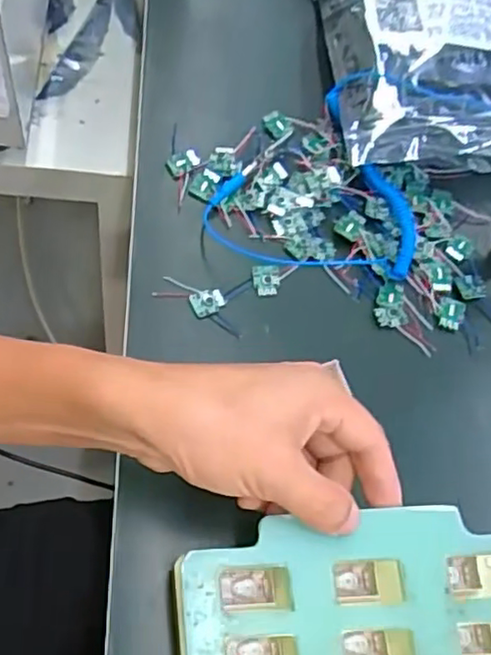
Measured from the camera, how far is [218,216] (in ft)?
1.520

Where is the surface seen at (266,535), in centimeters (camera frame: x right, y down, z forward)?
(1.0, 10.2, 31.4)

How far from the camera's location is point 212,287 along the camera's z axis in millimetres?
436

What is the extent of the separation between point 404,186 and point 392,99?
0.058 m

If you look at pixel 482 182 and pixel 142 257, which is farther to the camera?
pixel 482 182

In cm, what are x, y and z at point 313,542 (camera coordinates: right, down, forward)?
(3.2, 10.5, 31.5)

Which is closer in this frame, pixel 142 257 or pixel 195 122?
pixel 142 257

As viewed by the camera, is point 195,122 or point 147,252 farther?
point 195,122

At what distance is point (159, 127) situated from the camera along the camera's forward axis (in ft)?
1.569

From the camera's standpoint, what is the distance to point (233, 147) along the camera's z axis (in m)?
0.480

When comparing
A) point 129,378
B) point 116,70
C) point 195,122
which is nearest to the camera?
point 129,378

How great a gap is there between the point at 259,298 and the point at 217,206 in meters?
0.072

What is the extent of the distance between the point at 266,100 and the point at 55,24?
24.4cm

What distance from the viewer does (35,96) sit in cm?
58.2

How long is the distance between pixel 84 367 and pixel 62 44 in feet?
1.408

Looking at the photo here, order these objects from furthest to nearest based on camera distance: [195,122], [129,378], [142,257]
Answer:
[195,122]
[142,257]
[129,378]

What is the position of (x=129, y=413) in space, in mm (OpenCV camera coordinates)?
(-53, 39, 289)

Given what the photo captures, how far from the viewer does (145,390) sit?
288mm

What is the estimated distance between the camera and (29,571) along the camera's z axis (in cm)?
48.8

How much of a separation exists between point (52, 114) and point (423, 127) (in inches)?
12.00

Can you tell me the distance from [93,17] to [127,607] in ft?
1.718

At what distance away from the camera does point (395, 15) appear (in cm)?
50.5

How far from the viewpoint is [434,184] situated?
1.621 feet
